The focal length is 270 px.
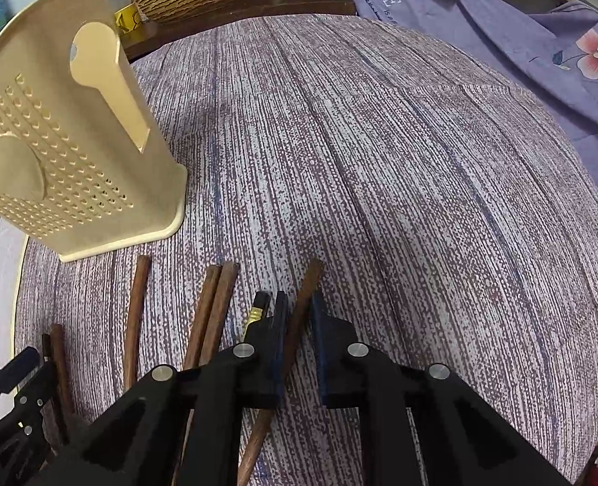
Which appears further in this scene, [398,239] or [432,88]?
[432,88]

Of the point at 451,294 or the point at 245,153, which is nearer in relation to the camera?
the point at 451,294

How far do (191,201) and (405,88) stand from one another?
206mm

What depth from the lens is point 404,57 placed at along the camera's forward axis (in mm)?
233

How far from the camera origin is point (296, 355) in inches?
4.70

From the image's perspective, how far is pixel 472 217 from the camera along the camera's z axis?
0.140 meters

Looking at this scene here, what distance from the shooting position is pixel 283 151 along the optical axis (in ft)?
0.581

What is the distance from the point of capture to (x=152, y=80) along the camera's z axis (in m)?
0.267

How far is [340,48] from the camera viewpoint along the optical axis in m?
0.248

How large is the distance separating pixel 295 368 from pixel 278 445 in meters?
0.042

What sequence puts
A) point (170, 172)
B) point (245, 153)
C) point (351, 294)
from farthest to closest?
point (245, 153), point (170, 172), point (351, 294)

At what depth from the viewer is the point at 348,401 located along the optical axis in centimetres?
6.5

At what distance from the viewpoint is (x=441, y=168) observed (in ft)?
0.518

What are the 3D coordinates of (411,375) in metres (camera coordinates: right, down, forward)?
(0.033, 0.040, 0.067)

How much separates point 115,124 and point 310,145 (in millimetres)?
127

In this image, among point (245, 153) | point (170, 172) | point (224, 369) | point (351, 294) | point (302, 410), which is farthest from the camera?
point (245, 153)

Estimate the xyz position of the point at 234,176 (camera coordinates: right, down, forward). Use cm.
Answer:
(-4.4, -4.5, 17.2)

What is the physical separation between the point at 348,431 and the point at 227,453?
0.083 m

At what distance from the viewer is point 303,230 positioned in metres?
0.149

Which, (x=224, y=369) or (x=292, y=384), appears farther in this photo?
(x=292, y=384)

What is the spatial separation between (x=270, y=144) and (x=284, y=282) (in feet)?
0.336

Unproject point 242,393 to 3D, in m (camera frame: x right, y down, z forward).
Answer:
(-0.015, 0.041, 0.063)

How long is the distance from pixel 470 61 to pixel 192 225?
14.71 inches
